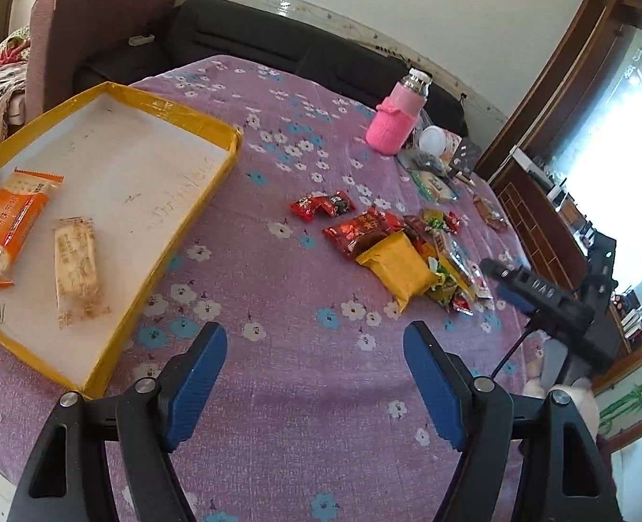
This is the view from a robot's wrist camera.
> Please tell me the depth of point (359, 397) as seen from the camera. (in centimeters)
22.0cm
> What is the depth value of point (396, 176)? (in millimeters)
503mm
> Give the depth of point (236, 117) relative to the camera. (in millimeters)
391mm
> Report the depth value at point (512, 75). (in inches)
51.8in
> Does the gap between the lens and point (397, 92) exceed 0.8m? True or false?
False
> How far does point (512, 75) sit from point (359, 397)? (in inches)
82.6in
